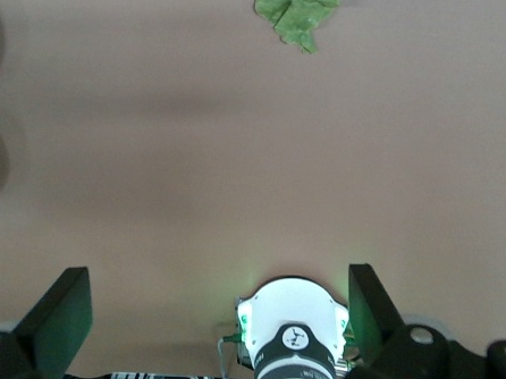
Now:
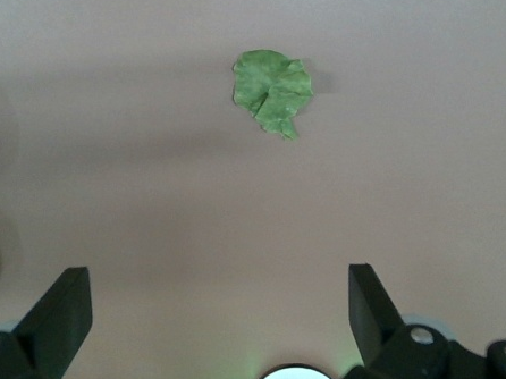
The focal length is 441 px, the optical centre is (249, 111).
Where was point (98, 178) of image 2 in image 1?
[109, 83]
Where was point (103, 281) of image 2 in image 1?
[110, 188]
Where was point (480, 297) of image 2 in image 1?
[478, 222]
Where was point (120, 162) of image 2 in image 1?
[133, 67]
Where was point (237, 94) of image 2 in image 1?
[259, 2]
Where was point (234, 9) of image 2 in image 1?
out of view
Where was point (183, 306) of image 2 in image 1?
[188, 216]
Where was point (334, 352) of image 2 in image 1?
[331, 264]
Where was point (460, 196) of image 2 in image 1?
[472, 122]
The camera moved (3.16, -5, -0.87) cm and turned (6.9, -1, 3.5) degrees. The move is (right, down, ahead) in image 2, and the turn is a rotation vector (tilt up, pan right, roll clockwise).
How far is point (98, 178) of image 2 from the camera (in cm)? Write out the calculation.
In image 1: (109, 83)
Lens distortion: small
Without the rotation = (109, 83) rotated by (-6.9, 1, -3.5) degrees = (118, 144)
Disparity in y = 144 − 178 = -34 px
Pixels from centre = 144 − 111 = 33 px
Depth = (focal length × move down − pixels from centre × move ahead) / disparity = (441 × (-5) − 33 × (-0.87)) / (-34) = (-2205 − (-28.71)) / (-34) = -2176.29 / (-34) = 64.0 cm
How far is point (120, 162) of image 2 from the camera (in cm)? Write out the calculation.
In image 1: (133, 67)
Lens distortion: small
Without the rotation = (133, 67) rotated by (-6.9, 1, -3.5) degrees = (141, 127)
Disparity in y = 127 − 162 = -35 px
Pixels from centre = 127 − 111 = 16 px
Depth = (focal length × move down − pixels from centre × move ahead) / disparity = (441 × (-5) − 16 × (-0.87)) / (-35) = (-2205 − (-13.92)) / (-35) = -2191.08 / (-35) = 62.6 cm
